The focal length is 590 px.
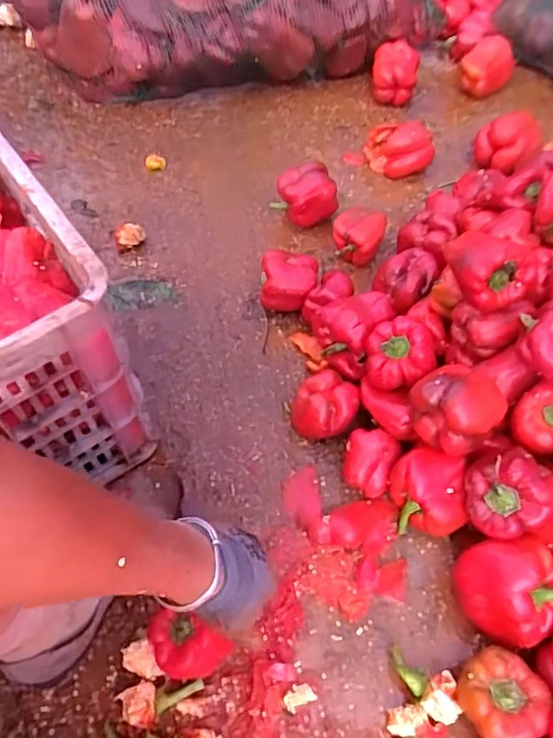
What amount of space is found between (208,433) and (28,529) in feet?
1.528

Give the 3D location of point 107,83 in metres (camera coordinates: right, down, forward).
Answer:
(-0.317, -0.535, 1.111)

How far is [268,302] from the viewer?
809mm

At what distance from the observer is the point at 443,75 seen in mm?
1192

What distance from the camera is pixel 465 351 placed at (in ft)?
2.353

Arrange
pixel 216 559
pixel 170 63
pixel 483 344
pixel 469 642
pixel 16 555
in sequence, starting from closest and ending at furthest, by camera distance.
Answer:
pixel 16 555
pixel 216 559
pixel 469 642
pixel 483 344
pixel 170 63

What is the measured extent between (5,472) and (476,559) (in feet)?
1.573

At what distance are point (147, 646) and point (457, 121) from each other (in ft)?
3.508

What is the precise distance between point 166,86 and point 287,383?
674mm

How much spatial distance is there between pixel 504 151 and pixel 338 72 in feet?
1.272

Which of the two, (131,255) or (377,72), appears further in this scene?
(377,72)

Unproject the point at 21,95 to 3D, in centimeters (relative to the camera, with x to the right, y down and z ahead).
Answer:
(-50.5, -54.3, 117.3)

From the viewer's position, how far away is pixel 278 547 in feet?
2.172

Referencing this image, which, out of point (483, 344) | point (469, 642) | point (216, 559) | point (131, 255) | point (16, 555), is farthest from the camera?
point (131, 255)

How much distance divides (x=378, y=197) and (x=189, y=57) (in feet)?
1.357

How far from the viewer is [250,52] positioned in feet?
3.475

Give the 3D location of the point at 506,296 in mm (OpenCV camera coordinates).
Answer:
(254, -80, 656)

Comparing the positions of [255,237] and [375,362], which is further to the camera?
[255,237]

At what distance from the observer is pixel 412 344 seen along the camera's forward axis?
0.681m

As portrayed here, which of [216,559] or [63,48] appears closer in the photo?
[216,559]

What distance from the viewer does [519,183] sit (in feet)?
2.496

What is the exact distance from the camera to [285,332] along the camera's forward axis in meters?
0.837

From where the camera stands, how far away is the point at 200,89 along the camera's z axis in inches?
44.46
